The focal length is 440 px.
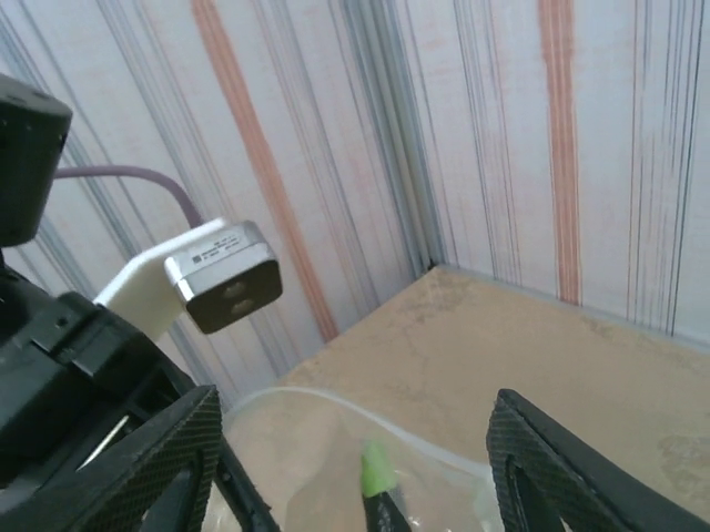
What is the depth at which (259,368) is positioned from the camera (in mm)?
745

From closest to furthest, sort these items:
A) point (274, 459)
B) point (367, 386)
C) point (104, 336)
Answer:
point (104, 336), point (274, 459), point (367, 386)

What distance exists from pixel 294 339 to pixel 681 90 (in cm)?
63.2

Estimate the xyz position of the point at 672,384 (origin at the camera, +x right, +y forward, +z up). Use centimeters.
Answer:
(36.2, 48.9, -13.6)

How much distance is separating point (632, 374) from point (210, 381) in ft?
1.95

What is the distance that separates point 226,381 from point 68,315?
619 millimetres

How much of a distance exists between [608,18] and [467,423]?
475 mm

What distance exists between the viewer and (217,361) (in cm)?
69.9

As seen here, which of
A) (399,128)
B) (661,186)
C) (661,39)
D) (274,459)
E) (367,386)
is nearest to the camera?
(661,39)

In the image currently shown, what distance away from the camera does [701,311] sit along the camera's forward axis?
527 mm

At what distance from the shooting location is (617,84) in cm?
48.1

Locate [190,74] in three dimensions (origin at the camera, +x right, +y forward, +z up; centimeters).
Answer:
(-21.6, 57.9, 25.2)

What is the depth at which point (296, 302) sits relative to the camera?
759 millimetres

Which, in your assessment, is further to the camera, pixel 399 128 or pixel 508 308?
pixel 399 128

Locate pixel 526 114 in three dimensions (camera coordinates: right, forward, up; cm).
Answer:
(23.5, 58.7, 20.1)

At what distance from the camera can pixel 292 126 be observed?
67.9cm

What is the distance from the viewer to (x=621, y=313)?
2.017 feet

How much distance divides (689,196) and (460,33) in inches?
13.98

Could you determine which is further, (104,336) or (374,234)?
(374,234)

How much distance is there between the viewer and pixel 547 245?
2.174 feet

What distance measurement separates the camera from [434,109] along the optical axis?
0.71m

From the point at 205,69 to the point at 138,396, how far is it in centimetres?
55.3
